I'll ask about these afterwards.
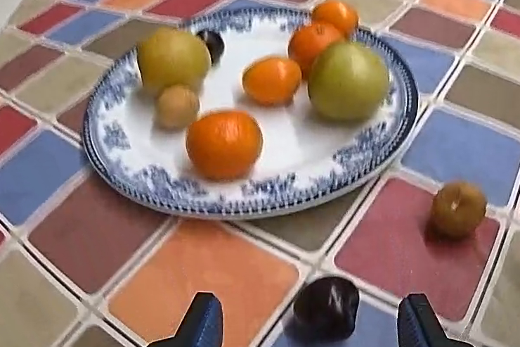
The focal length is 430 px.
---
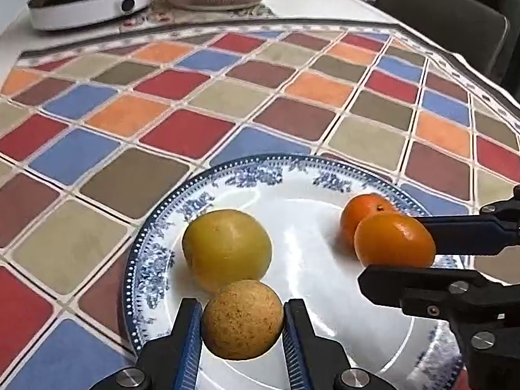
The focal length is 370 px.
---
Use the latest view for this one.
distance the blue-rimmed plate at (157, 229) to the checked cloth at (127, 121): 159 mm
